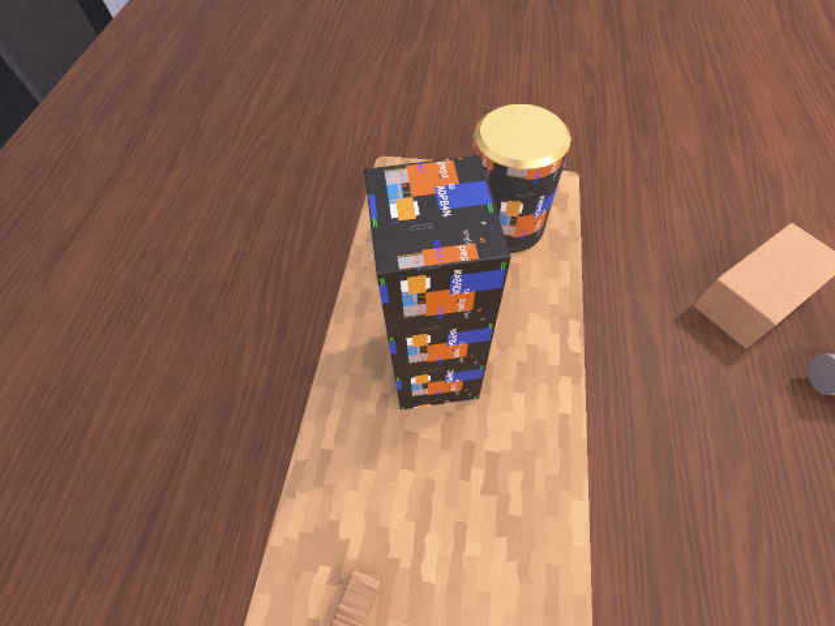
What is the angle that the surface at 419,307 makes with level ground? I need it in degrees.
90 deg

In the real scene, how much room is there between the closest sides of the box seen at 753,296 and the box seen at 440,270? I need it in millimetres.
200 millimetres

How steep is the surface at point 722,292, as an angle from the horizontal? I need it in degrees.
89 deg

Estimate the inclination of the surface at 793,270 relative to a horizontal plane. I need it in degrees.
0 deg

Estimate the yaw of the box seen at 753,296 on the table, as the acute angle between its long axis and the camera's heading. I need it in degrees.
57 deg

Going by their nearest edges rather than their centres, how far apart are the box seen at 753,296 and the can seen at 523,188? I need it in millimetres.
142 millimetres

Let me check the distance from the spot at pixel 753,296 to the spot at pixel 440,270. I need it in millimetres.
289 millimetres

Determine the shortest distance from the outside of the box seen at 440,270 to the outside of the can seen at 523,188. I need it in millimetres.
80 millimetres

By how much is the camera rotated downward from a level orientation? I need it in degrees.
59 deg

